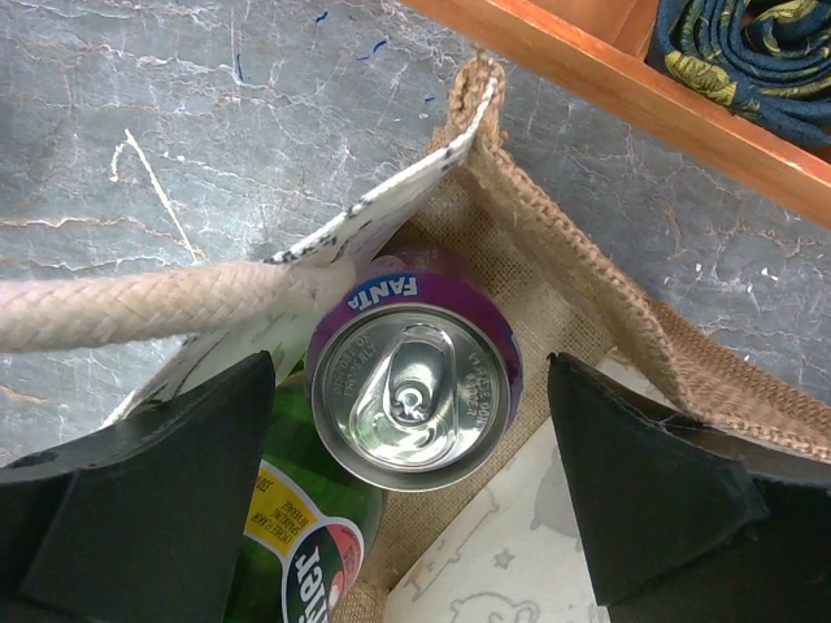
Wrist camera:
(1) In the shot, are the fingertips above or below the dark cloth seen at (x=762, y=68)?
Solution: The fingertips appear below the dark cloth seen at (x=762, y=68) in the shot.
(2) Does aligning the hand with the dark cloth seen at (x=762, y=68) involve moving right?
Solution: Yep.
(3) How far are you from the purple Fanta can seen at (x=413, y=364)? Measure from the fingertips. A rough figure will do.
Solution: 18 mm in a straight line.
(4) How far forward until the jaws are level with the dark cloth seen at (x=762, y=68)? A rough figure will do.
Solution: Around 102 mm forward.
